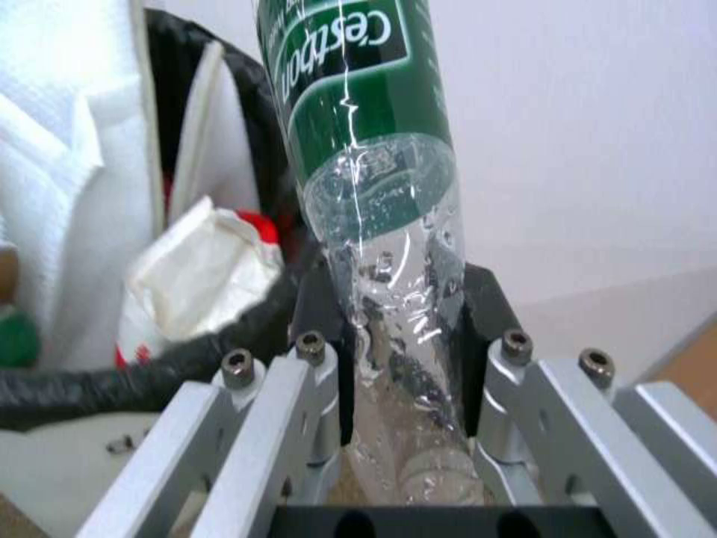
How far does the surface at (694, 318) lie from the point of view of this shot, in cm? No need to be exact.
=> around 38 centimeters
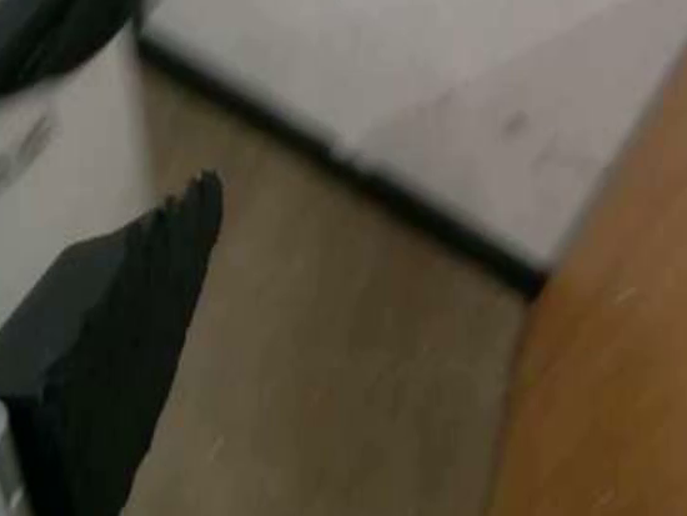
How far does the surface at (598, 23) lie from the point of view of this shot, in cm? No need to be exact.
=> around 50 centimeters
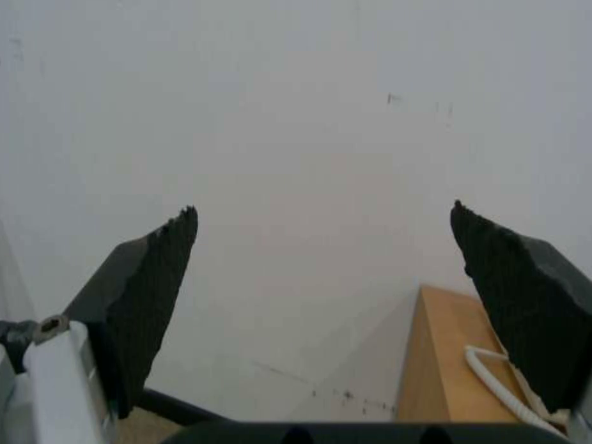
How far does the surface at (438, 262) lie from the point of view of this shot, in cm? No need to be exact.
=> around 59 centimeters
